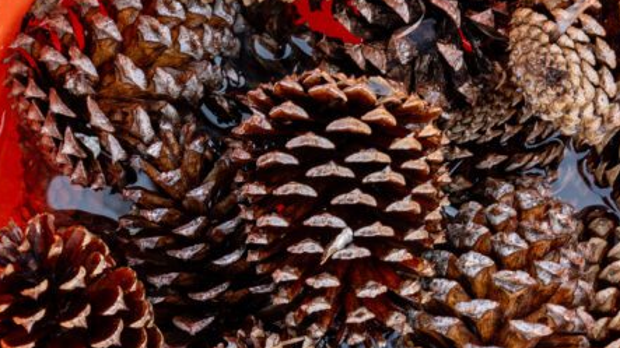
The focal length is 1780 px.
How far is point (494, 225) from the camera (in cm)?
53.4
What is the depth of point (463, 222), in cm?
53.9
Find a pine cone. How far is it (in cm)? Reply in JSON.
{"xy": [342, 201], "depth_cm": 49.6}
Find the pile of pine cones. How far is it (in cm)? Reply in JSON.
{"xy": [371, 231], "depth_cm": 49.9}
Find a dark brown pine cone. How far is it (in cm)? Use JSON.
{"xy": [503, 322], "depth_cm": 53.0}
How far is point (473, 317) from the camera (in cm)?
52.9
